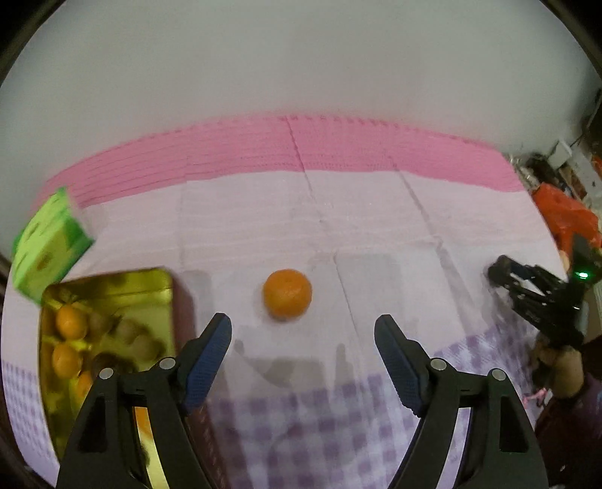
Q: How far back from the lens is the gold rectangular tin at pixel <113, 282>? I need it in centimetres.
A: ~15 centimetres
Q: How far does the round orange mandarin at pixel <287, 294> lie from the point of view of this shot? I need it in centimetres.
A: ~17 centimetres
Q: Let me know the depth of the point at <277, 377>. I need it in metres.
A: ~0.17 metres
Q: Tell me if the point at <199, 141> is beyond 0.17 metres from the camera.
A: yes
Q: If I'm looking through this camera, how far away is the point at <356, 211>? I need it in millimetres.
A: ~261 millimetres
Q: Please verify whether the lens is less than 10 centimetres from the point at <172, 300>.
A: no
